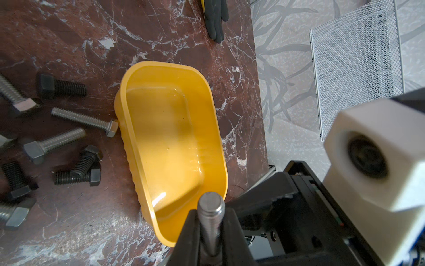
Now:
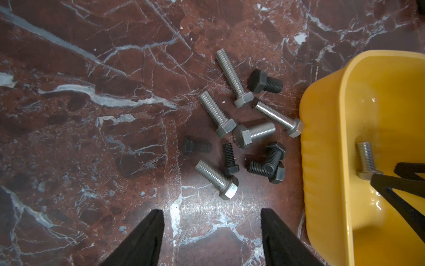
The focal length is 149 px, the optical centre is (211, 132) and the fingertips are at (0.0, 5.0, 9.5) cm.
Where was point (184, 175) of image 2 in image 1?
out of view
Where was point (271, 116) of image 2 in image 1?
[77, 121]
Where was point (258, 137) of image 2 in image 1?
[58, 147]
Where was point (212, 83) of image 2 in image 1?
out of view
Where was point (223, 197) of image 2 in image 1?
[8, 229]
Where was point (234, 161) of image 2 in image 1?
[27, 180]
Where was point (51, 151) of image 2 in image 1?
out of view
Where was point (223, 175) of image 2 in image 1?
[6, 203]
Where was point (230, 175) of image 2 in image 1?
[22, 198]
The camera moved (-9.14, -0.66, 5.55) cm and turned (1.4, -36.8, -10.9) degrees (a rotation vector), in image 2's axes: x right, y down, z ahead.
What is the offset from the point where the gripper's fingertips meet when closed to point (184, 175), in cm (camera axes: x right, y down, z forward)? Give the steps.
Same point in image 1: out of view, so can't triangulate
Depth by eye ~ 17.0 cm
Right of the camera ~ -3.0 cm
Down from the camera ~ 4.5 cm
From the fingertips = (right, down, depth) - fingertips = (-3.0, 4.5, 17.0) - (0.0, 5.0, 9.5) = (-3.0, -0.5, 7.5) cm
Between the fingers? no
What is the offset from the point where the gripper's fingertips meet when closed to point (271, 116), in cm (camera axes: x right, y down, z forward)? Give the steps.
Same point in image 1: (77, 121)
Lens distortion: small
Without the rotation = (77, 121) rotated by (-1.4, 36.8, 10.9) degrees = (200, 116)
Shift in x = 200 - 271 = -71 px
Pixels from centre = 200 - 211 = -11 px
Depth = (focal length * move right - pixels from centre * move ahead) / shift = (149 * (-9.14) - (-11) * 5.55) / (-71) = (-1361.86 - (-61.05)) / (-71) = -1300.81 / (-71) = 18.3 cm
Right of the camera ~ 7.4 cm
Down from the camera ~ -1.8 cm
From the fingertips = (right, down, depth) - fingertips = (7.4, -1.8, 18.3) - (0.0, 5.0, 9.5) = (7.4, -6.8, 8.8) cm
Between the fingers? no
